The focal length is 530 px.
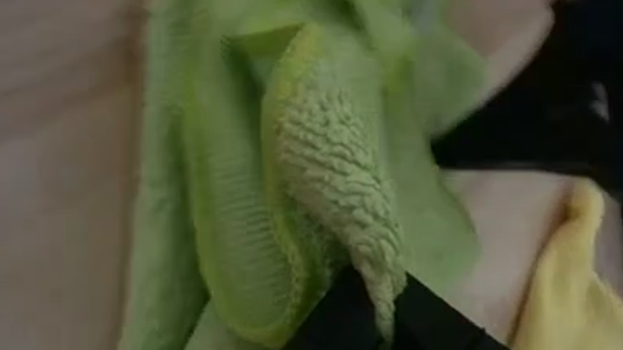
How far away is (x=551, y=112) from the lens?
196mm

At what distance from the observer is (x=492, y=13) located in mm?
281

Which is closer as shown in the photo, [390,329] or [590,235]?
[390,329]

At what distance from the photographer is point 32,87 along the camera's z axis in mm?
122

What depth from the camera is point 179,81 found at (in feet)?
0.478

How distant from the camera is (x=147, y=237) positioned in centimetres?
13.8

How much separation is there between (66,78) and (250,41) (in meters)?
0.051

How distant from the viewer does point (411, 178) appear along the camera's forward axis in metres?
0.214

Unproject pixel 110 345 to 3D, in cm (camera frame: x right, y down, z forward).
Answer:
(-5.0, 4.3, 13.3)

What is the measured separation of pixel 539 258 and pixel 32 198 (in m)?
0.292

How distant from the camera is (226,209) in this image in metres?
0.136

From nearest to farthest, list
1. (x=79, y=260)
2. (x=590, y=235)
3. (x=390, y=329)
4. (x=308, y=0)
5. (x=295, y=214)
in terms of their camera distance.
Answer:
(x=390, y=329)
(x=295, y=214)
(x=79, y=260)
(x=308, y=0)
(x=590, y=235)

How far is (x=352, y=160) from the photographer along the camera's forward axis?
0.332ft

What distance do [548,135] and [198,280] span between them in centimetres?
13.6

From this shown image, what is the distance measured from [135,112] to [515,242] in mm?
238

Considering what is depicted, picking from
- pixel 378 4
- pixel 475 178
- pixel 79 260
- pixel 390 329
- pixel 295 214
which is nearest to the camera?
pixel 390 329

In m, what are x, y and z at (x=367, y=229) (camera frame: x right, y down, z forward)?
(0.010, 0.010, 0.097)

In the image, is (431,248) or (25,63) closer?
(25,63)

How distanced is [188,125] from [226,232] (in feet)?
0.103

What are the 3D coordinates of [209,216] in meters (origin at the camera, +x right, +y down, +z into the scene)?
(-0.026, 0.011, 0.137)

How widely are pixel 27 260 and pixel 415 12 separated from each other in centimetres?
16.9

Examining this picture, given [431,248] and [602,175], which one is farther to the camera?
[431,248]

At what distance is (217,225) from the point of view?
0.445ft
